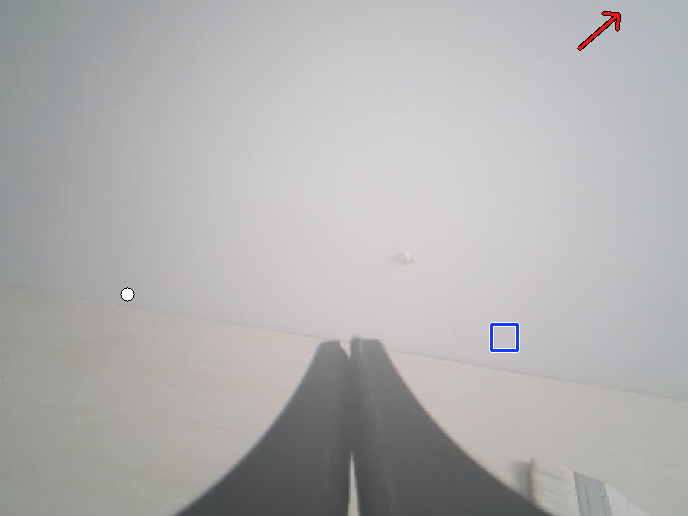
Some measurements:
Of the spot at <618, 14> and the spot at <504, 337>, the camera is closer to the spot at <618, 14>.
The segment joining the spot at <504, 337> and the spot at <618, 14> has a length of 40.7 cm.
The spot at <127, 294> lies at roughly 71.4 cm from the camera.
